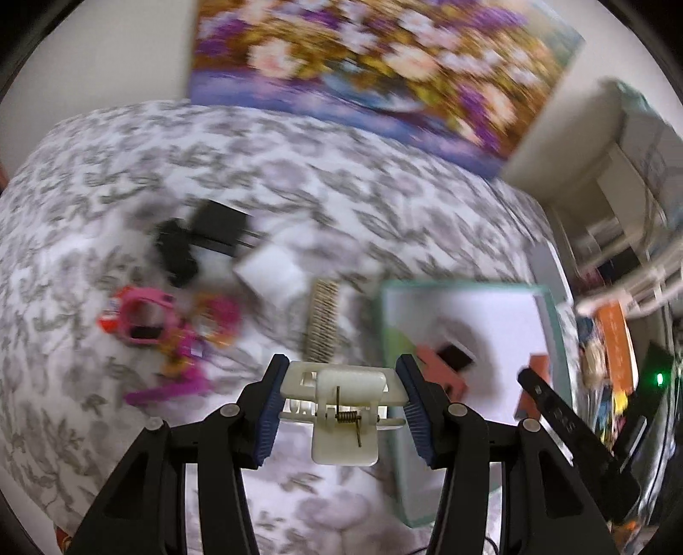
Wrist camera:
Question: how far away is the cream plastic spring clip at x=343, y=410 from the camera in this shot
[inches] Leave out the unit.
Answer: 3.4

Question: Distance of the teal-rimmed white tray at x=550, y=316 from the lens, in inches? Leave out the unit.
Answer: 11.8

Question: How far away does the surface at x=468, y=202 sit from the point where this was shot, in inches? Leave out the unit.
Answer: 14.4

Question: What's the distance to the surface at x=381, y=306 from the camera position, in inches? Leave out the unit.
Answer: 9.2

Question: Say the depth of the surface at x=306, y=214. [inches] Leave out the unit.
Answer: 10.9

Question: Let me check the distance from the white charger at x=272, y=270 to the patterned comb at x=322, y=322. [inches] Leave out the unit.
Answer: 2.5

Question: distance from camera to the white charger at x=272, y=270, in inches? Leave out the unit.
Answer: 8.5

